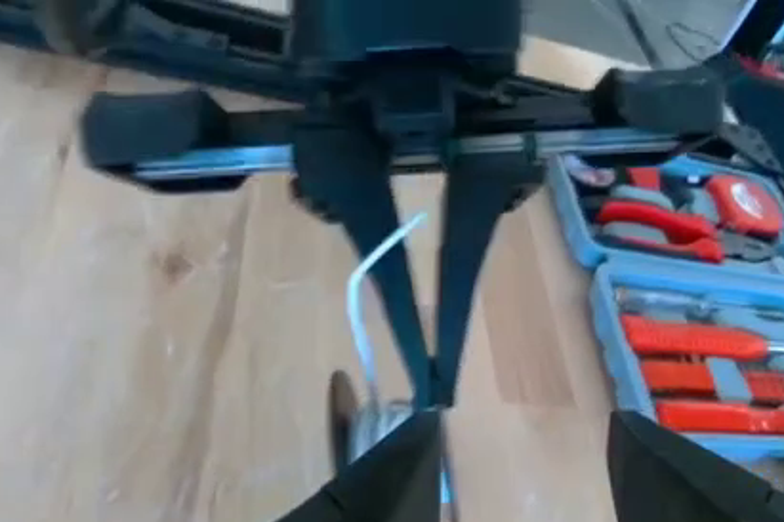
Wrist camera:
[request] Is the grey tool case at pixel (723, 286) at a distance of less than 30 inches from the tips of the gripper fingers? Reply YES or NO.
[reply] YES.
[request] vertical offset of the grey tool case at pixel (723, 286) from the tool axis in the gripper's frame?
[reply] Down: 2.0 inches.
